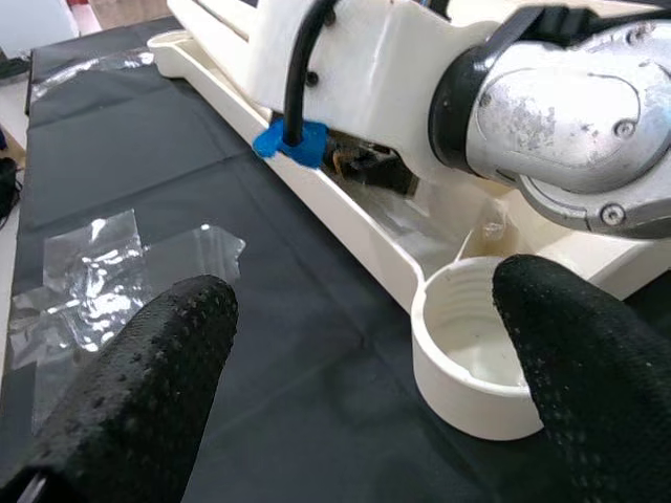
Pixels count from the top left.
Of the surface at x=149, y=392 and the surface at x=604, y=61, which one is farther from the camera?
the surface at x=604, y=61
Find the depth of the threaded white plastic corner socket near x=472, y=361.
0.181 m
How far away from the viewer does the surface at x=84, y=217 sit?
0.312 m
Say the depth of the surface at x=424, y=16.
0.138 m
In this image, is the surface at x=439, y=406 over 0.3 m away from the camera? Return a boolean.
false
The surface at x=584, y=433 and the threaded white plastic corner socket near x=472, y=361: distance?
0.113 m
